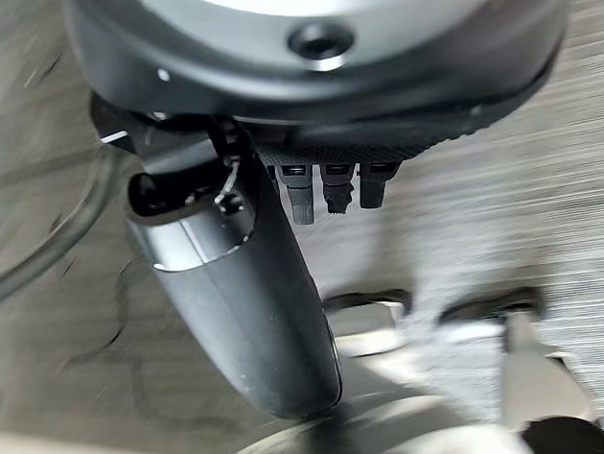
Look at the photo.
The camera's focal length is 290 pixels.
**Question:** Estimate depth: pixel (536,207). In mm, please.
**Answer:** 514 mm.

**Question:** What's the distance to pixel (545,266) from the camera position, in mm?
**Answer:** 517 mm.

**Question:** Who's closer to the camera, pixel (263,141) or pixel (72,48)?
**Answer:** Pixel (263,141).

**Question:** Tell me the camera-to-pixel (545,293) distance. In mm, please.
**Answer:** 520 mm.

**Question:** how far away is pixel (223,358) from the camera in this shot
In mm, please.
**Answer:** 78 mm.

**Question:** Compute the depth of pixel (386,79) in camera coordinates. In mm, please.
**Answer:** 47 mm.

